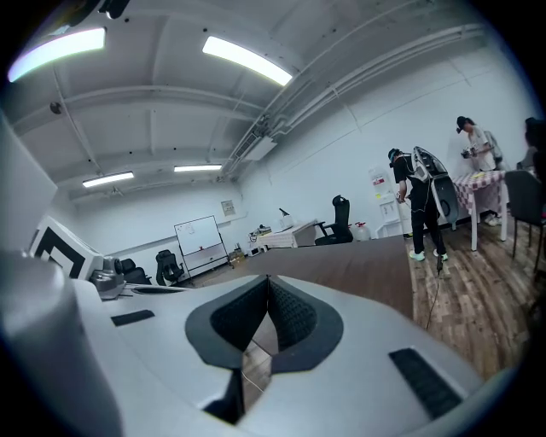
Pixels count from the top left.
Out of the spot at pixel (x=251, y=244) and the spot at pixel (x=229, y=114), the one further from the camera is the spot at pixel (x=251, y=244).
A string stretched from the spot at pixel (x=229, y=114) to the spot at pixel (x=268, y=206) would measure 8.8 ft.
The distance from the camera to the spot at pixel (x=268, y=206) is 13.1 ft.
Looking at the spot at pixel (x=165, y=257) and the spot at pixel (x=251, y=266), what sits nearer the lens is the spot at pixel (x=251, y=266).
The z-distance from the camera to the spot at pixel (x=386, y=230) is 5.5 ft.
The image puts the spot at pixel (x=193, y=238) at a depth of 10.9 ft.
